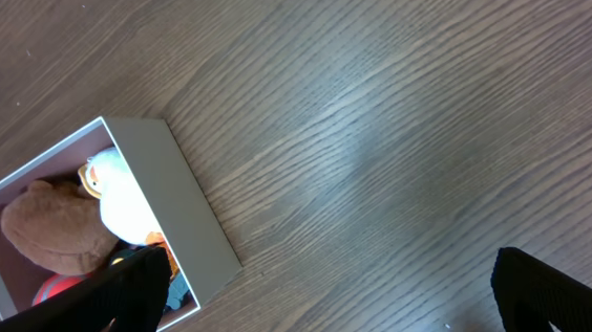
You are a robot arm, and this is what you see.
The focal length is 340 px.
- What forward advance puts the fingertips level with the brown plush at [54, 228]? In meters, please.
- 0.18 meters
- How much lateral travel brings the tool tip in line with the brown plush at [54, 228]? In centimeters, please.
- 26 centimeters to the left
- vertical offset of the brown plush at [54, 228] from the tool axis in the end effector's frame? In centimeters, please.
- 14 centimeters down
